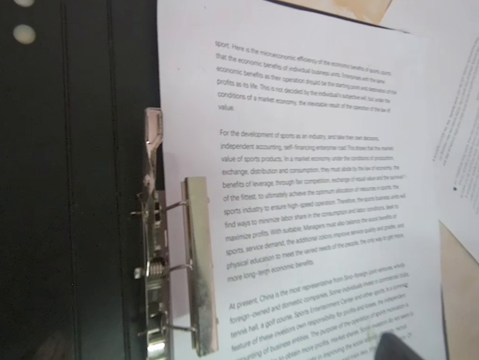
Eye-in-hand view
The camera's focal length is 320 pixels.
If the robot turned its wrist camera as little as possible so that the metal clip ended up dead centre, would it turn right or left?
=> left
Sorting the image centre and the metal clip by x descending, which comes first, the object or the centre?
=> the centre
